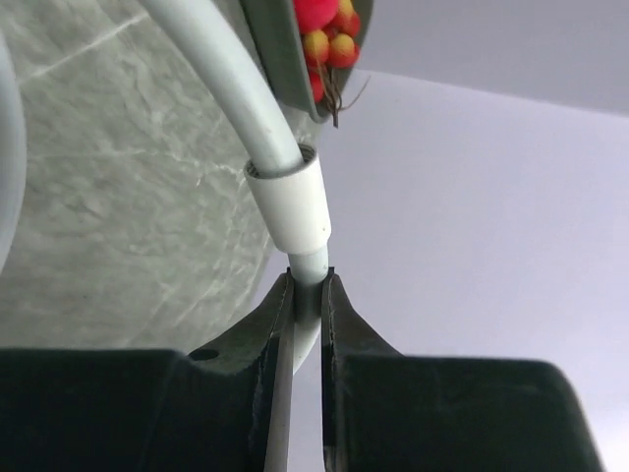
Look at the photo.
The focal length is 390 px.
How far from the spot at (x=286, y=137) is the spot at (x=435, y=268), in cm? Just the number.
56.2
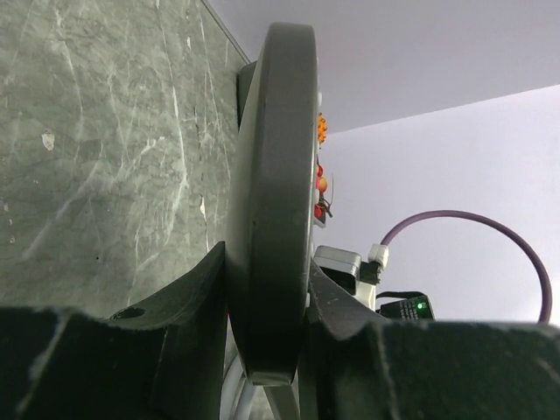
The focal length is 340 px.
How far from the spot at (x=498, y=153) is the spot at (x=204, y=264), in cm? Just the number.
96.6
